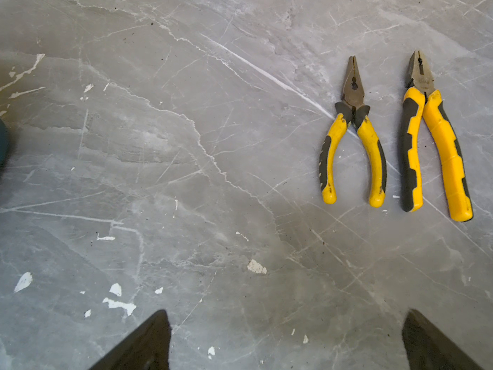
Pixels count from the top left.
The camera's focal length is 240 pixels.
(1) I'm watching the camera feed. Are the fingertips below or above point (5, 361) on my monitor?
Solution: above
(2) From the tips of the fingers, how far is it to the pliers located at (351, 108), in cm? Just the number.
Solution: 19.5
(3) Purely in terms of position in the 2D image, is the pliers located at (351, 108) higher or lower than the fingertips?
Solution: higher
